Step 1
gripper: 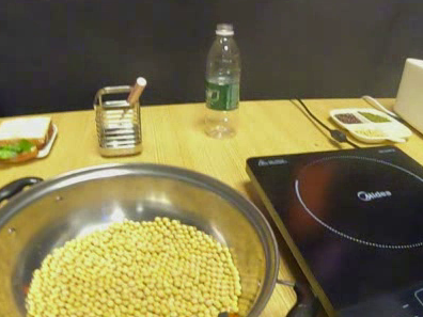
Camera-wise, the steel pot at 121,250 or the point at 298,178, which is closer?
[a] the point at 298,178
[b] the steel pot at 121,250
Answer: b
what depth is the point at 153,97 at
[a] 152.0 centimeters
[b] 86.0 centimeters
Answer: b
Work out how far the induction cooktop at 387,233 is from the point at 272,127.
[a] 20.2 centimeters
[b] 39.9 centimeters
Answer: b
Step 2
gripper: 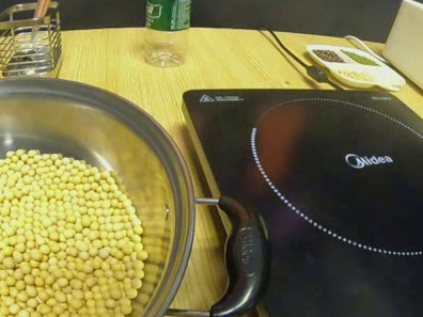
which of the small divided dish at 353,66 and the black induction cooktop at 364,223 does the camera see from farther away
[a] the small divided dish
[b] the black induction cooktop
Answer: a
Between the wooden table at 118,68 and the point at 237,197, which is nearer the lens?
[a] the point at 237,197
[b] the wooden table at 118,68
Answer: a
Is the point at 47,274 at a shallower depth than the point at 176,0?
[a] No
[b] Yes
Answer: b
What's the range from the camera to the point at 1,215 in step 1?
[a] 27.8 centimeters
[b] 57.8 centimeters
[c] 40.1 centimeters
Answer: a
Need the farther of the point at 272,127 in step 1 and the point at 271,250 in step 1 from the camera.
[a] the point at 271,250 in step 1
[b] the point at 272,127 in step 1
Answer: b
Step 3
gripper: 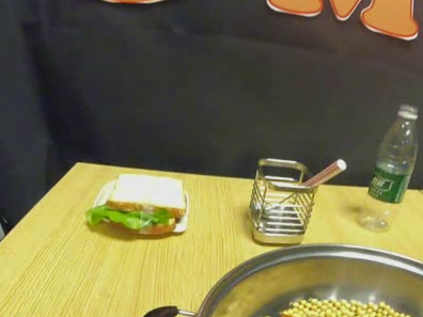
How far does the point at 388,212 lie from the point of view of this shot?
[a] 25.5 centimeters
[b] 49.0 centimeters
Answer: b
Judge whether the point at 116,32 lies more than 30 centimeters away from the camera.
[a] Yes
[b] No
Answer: a
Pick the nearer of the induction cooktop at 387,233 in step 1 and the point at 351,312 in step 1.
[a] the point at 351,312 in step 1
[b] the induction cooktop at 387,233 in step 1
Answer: a
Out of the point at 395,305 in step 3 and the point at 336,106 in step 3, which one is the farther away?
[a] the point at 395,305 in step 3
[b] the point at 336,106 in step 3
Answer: b
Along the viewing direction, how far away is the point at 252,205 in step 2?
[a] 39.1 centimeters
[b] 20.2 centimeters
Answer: b
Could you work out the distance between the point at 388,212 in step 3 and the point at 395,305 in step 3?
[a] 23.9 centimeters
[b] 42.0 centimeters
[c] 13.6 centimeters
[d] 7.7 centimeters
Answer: a
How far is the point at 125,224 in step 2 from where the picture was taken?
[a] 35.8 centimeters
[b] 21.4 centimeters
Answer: b
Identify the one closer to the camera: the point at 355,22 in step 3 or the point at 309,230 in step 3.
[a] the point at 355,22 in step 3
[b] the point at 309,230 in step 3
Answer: b
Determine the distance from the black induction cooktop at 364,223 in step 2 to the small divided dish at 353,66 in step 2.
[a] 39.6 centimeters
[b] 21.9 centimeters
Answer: a
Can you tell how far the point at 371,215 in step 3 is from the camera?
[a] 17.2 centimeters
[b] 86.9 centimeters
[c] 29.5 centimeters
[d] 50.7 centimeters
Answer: d
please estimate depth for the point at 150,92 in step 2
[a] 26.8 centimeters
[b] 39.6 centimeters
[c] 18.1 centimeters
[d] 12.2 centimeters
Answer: b
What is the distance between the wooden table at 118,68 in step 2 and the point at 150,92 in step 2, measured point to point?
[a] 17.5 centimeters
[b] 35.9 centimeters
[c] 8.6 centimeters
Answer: c
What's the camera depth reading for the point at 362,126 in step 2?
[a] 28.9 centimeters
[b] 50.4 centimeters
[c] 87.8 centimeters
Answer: a
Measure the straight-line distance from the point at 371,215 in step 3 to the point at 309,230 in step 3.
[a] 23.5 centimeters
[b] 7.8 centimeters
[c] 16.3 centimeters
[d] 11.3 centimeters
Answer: d
